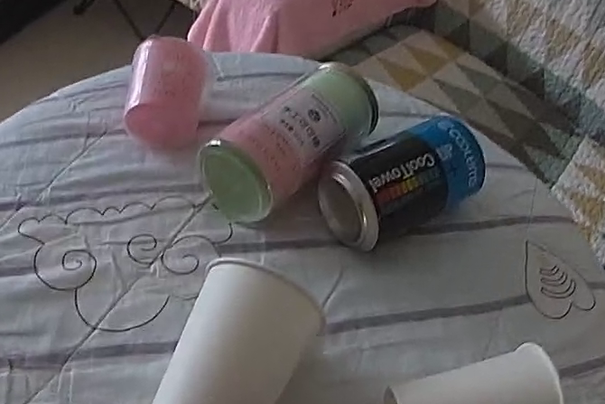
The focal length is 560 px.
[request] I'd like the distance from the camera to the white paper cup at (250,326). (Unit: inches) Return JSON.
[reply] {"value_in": 10.5}
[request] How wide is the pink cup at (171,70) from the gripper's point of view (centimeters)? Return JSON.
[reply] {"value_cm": 5.3}
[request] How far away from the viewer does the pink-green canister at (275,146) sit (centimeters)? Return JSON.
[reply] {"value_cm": 33.9}
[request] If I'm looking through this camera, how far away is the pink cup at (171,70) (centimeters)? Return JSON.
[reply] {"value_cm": 38.7}
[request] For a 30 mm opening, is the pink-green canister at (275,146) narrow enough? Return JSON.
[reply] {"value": false}
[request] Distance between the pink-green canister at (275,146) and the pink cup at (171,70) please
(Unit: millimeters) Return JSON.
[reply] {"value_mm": 111}
